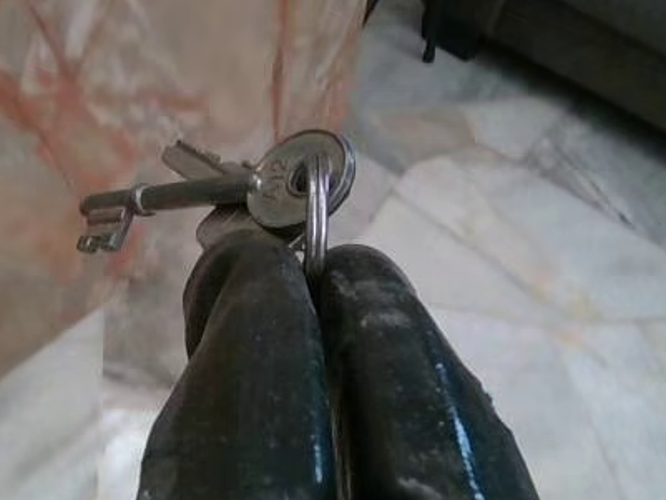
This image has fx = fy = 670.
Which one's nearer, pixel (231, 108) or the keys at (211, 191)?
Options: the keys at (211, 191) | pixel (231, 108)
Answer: the keys at (211, 191)
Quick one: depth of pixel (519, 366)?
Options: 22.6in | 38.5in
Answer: 38.5in
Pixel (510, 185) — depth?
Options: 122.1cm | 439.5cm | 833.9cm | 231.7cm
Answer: 122.1cm
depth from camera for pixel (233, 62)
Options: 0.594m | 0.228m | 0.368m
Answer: 0.594m
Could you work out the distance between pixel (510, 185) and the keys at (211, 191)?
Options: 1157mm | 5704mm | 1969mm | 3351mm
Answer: 1157mm
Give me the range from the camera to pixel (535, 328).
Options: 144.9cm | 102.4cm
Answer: 102.4cm
